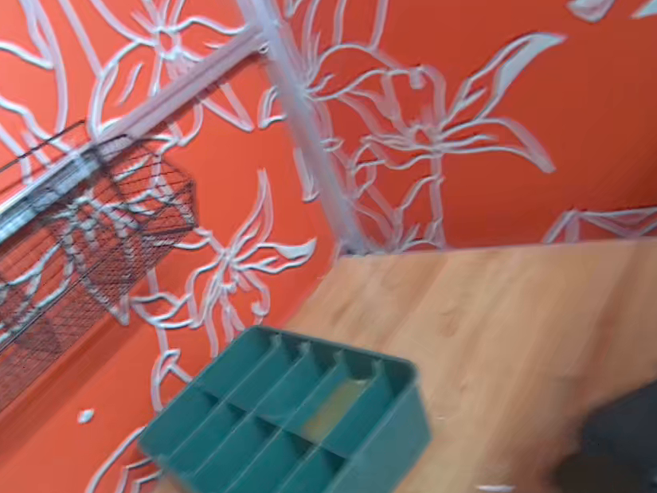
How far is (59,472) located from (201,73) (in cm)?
56.2

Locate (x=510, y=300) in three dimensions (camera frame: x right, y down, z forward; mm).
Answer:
(219, 69, 734)

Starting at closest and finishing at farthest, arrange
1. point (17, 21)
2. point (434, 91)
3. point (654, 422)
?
point (654, 422) → point (17, 21) → point (434, 91)

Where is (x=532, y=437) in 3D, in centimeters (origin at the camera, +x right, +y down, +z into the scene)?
(18.9, 17.5, 55.0)

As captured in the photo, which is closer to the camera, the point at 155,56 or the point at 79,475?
the point at 79,475

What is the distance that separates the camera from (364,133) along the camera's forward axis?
94.8cm

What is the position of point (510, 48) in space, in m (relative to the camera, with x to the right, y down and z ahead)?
(0.216, -0.228, 0.776)

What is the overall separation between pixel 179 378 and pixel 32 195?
327 mm

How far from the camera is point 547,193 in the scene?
0.86 metres

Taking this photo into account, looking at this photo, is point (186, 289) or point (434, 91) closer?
point (186, 289)

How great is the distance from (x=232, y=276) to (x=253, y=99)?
27.7 cm

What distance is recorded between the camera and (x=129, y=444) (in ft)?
2.27

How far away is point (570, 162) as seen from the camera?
0.82m

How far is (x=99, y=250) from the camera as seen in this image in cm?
67.3

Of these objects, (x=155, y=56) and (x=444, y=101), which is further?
(x=444, y=101)

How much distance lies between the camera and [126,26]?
721 mm

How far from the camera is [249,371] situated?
0.73m

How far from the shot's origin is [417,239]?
1.01 meters

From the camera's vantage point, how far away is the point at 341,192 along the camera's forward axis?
1032 mm

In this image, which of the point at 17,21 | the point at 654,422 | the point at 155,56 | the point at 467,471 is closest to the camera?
the point at 654,422

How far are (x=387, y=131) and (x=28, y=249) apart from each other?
58.0cm

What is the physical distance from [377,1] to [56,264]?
0.55m
